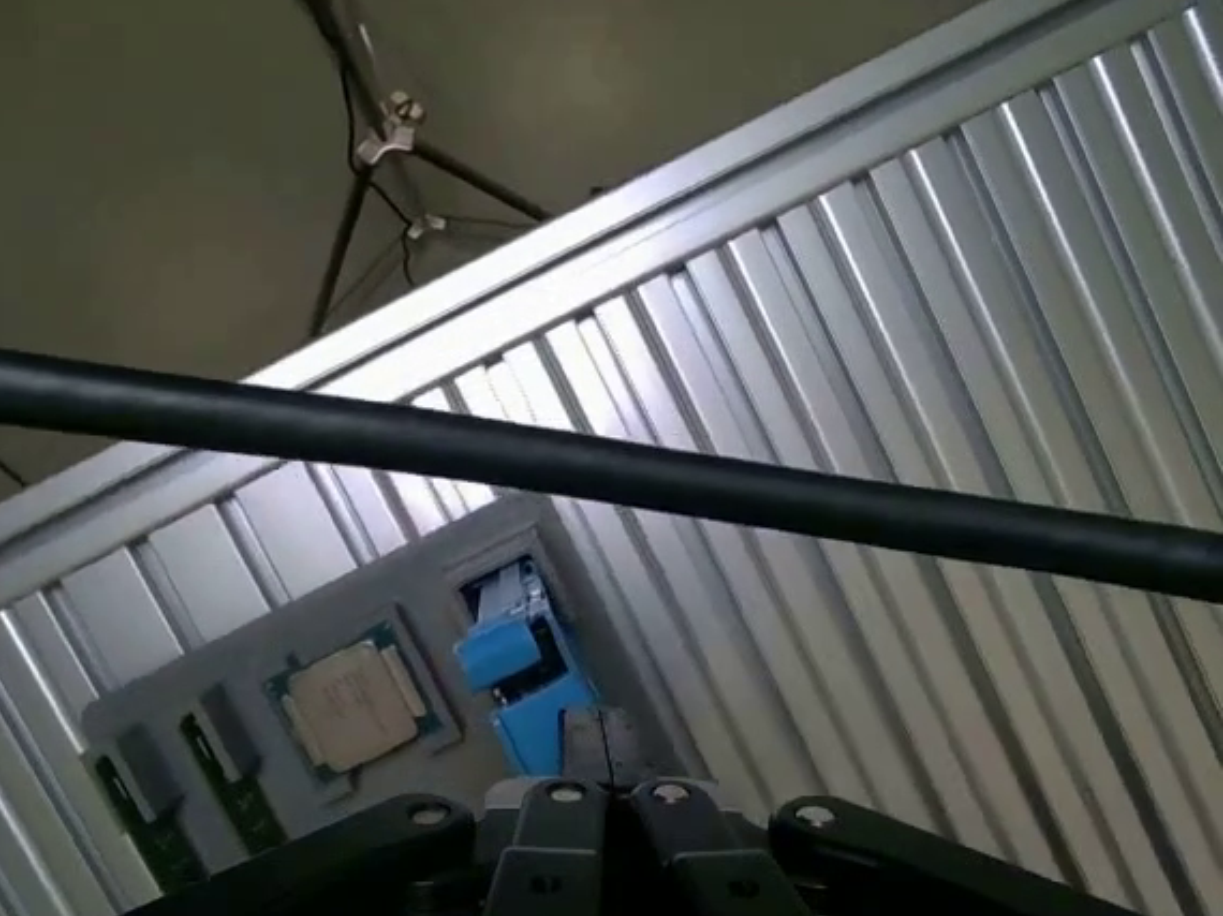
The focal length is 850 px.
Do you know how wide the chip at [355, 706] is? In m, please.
It measures about 0.049m.
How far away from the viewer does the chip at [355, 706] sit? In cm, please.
I'd say 31.5cm.
